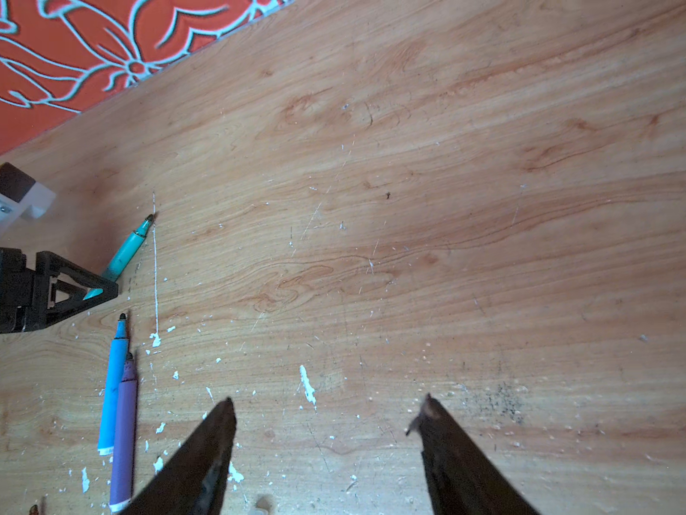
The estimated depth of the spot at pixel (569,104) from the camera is 223 mm.
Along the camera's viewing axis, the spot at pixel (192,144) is 343 mm out.
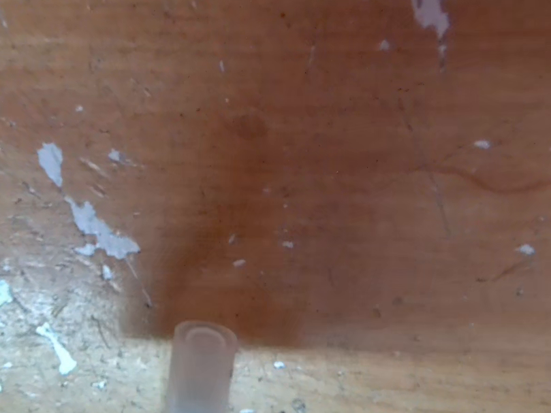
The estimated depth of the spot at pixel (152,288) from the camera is 112 mm.
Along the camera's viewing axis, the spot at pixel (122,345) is 115 mm out.
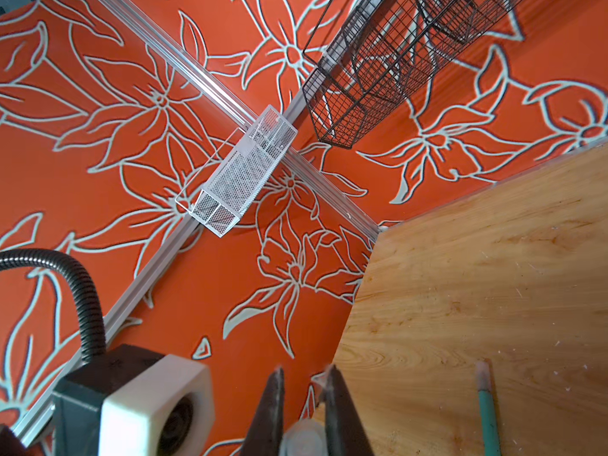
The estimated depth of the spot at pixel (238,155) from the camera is 551 mm.
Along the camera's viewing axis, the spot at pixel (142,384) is 103 mm out.
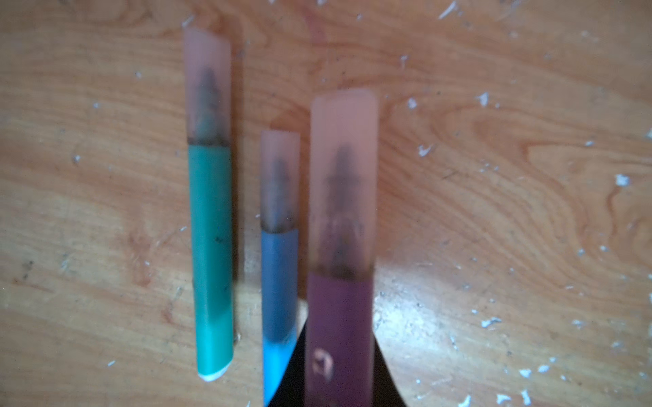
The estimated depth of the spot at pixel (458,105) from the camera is 89 mm.
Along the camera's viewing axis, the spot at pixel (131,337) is 116 mm out.
